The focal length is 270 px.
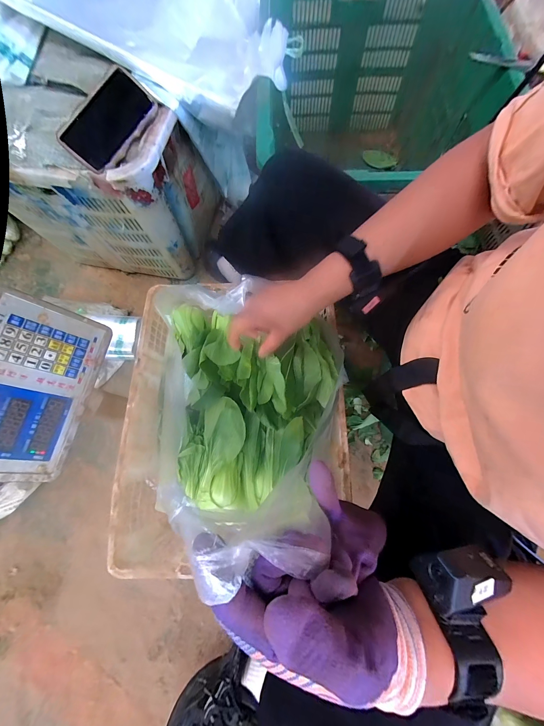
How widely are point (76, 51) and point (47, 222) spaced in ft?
1.06

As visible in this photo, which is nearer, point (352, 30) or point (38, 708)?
point (38, 708)

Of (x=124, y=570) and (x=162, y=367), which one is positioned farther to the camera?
(x=162, y=367)

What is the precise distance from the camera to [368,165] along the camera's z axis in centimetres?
91.0

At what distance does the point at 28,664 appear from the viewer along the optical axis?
560mm

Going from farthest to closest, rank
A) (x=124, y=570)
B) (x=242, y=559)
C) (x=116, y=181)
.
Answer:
(x=116, y=181) → (x=124, y=570) → (x=242, y=559)

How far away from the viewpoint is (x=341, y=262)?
1.004 ft

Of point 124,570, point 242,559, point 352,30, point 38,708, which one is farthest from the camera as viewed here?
point 352,30

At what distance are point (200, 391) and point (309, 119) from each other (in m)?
1.00

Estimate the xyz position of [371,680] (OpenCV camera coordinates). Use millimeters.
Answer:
(47, 150, 126)

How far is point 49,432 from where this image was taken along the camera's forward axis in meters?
0.38

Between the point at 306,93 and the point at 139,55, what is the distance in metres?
0.57

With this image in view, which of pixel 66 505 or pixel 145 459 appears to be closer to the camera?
pixel 145 459

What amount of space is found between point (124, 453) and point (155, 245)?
0.47 metres

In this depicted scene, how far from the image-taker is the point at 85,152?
1.463 ft

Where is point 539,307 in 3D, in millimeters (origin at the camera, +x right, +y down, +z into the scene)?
(169, -35, 169)

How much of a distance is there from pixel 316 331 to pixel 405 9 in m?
0.94

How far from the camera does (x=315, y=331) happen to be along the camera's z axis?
1.445 feet

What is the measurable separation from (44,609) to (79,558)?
0.12 m

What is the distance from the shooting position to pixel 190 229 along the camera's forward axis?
0.69 m

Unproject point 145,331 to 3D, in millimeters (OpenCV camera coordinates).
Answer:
(-228, -57, 482)

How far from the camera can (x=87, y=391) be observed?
0.41 meters

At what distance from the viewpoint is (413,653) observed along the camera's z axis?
162 millimetres
